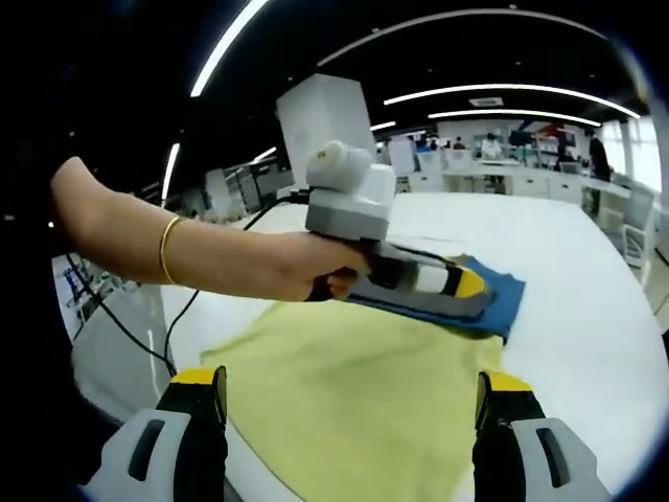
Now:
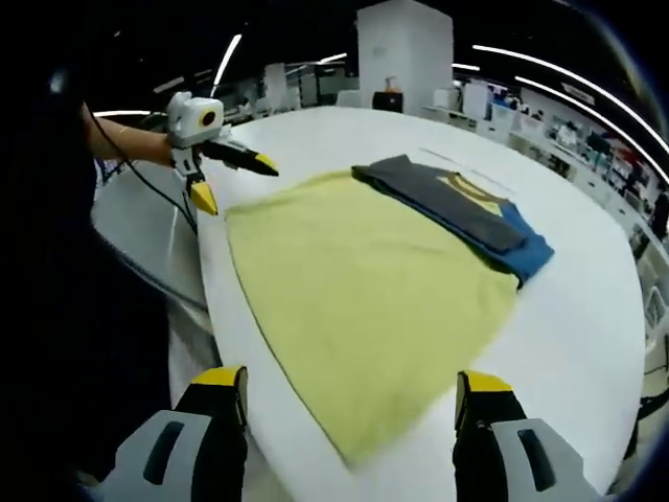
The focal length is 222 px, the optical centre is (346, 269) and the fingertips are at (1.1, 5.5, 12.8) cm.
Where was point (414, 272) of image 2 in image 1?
[398, 378]
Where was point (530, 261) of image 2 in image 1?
[506, 310]
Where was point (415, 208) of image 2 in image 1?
[380, 308]
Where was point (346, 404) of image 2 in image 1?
out of view
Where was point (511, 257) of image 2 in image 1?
[488, 318]
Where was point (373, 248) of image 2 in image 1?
[352, 366]
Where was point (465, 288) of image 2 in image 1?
[450, 373]
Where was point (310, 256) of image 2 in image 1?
[297, 392]
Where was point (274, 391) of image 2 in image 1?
out of view
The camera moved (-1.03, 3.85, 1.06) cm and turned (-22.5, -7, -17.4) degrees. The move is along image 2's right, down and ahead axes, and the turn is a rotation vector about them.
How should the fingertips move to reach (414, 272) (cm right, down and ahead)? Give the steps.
Match in image 1: (398, 378)
Lens distortion: too large to triangulate
Depth by eye ~ 21.7 cm
Right of the camera ~ 6.8 cm
Down from the camera ~ 0.3 cm
From the fingertips = (right, down, depth) - fingertips = (6.8, 0.3, 21.7) - (1.1, 5.5, 12.8) = (5.7, -5.2, 8.9) cm
Between the fingers? no
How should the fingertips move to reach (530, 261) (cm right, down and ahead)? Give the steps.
Match in image 1: (506, 310)
Lens distortion: too large to triangulate
Depth by eye ~ 20.7 cm
Right of the camera ~ 22.9 cm
Down from the camera ~ -0.9 cm
From the fingertips = (right, down, depth) - fingertips = (22.9, -0.9, 20.7) - (1.1, 5.5, 12.8) = (21.8, -6.4, 7.9) cm
Between the fingers? no
